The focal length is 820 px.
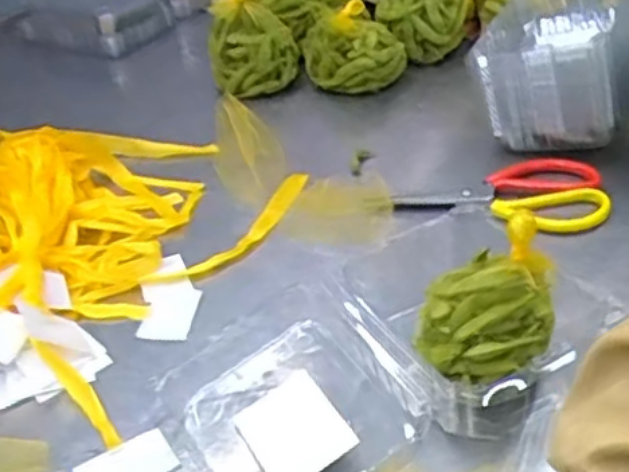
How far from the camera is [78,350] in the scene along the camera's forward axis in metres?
0.621

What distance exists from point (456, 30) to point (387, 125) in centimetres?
18.7

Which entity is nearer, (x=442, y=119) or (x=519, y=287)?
(x=519, y=287)

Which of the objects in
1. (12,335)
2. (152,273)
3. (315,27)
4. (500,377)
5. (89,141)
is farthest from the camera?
(315,27)

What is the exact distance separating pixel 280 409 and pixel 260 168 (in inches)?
12.29

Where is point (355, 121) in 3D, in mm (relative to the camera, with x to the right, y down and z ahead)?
(47, -128, 916)

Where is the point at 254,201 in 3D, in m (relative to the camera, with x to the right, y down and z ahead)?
(-0.056, -0.033, 0.790)

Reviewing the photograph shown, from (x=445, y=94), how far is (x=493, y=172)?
178 millimetres

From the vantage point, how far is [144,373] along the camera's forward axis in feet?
2.005

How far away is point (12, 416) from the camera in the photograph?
586 millimetres

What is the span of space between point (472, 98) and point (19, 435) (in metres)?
0.579

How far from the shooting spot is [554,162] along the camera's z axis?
0.784m

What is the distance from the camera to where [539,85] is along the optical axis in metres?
0.770

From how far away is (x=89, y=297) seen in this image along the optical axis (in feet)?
2.226

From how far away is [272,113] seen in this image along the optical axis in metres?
0.920

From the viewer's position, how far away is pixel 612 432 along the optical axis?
0.324m

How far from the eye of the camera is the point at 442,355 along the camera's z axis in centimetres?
52.4

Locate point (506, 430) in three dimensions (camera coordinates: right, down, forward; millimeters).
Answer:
(127, 129, 530)

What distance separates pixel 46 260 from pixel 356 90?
421 millimetres

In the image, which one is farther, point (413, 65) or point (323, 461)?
point (413, 65)

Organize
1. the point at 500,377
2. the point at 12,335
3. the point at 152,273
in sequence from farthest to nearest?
the point at 152,273, the point at 12,335, the point at 500,377

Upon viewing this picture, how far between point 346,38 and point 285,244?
0.319 m

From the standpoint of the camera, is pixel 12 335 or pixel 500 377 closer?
pixel 500 377
